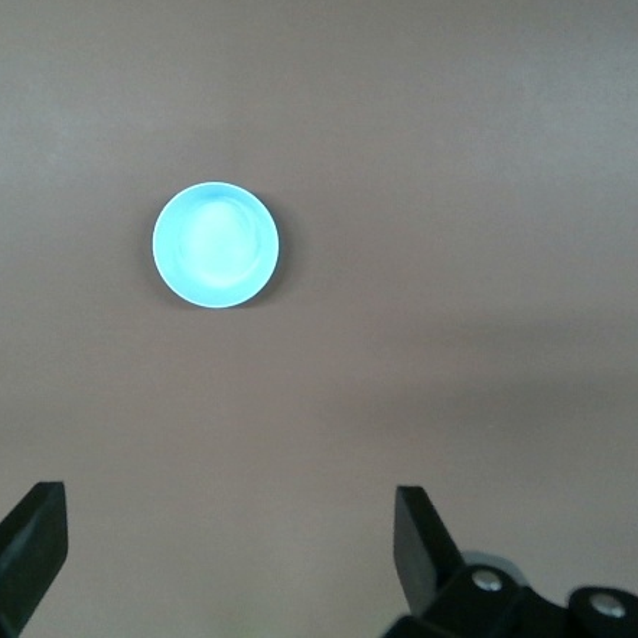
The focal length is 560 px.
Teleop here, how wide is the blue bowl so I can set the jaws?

0.122 m

